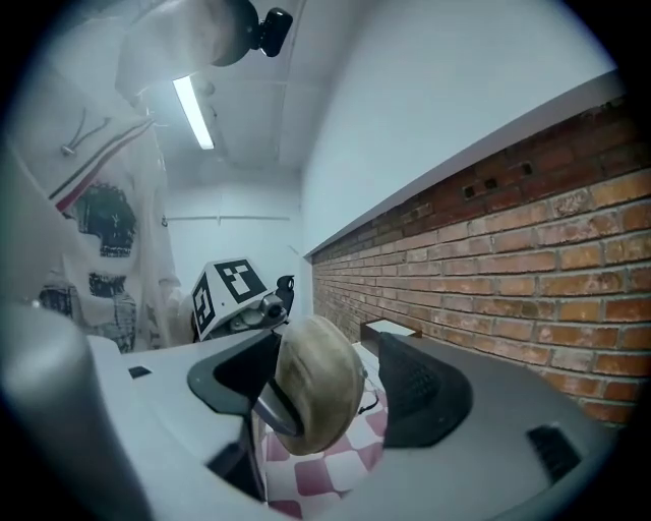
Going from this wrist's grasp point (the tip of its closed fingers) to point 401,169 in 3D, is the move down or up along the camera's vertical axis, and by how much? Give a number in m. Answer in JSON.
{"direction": "up", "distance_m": 0.372}

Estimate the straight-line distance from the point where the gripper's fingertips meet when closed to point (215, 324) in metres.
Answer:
0.10

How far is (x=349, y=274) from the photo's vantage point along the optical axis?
1214 millimetres

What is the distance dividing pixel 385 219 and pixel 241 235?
2190mm

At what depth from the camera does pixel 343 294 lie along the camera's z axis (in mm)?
1322

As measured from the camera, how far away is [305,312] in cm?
240.9

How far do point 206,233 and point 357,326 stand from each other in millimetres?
2466

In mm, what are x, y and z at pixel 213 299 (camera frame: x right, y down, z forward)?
(-110, 39, 126)

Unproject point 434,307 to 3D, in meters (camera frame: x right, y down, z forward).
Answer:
(0.406, 0.184, 0.494)

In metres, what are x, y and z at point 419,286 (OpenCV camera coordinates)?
(0.382, 0.113, 0.572)

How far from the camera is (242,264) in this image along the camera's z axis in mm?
179

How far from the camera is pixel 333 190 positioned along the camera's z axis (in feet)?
3.63

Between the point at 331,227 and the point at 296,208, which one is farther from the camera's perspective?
the point at 296,208

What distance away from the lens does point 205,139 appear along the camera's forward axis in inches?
56.55

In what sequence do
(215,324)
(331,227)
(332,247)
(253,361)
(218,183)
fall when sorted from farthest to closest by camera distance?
(218,183)
(332,247)
(331,227)
(215,324)
(253,361)

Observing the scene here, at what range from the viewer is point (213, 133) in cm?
147.7

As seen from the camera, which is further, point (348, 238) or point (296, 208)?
point (296, 208)

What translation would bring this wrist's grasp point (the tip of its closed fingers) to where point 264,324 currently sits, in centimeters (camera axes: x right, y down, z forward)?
(-6.6, 2.4, 6.0)

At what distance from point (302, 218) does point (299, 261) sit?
2.262ft

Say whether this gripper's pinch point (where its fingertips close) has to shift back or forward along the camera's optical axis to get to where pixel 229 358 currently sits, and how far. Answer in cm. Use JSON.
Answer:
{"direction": "back", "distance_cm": 5.9}

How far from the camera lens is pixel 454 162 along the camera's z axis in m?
0.31

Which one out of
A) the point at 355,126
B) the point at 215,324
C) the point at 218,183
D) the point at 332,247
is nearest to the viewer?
the point at 215,324

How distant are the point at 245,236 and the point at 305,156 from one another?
63.13 inches

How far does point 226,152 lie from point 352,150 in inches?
91.83

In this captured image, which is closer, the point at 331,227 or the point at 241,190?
the point at 331,227

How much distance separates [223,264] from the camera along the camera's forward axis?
6.19 inches

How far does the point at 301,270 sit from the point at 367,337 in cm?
199.1
